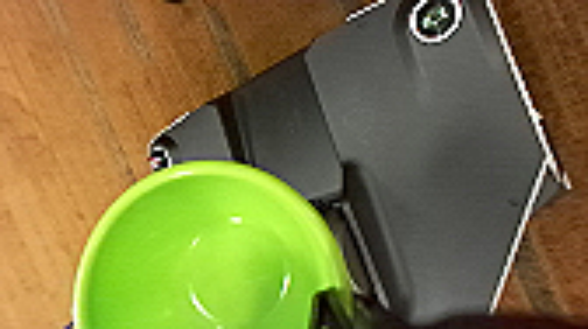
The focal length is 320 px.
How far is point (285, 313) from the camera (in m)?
0.15
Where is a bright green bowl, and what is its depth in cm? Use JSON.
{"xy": [211, 250], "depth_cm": 16.1}
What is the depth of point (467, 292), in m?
0.39
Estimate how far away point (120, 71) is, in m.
1.05
